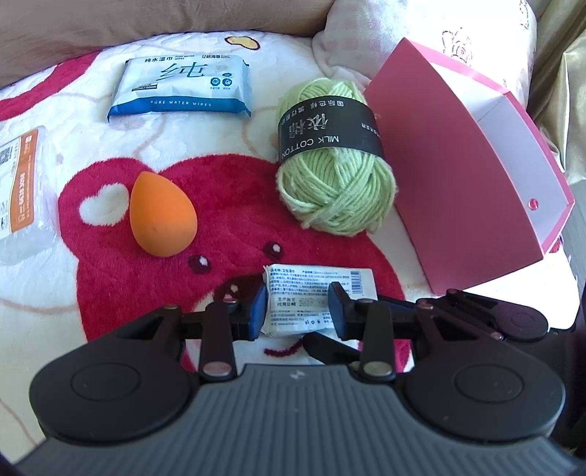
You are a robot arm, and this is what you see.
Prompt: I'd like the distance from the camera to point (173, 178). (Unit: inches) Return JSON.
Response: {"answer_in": 6.8}

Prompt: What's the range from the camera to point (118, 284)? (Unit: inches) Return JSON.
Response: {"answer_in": 5.3}

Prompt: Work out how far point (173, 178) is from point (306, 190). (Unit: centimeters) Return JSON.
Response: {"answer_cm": 9.2}

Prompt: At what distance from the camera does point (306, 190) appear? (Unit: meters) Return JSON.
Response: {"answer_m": 0.160}

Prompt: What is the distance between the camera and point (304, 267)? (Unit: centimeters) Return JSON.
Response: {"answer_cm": 16.2}

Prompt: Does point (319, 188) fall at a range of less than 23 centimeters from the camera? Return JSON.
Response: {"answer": true}

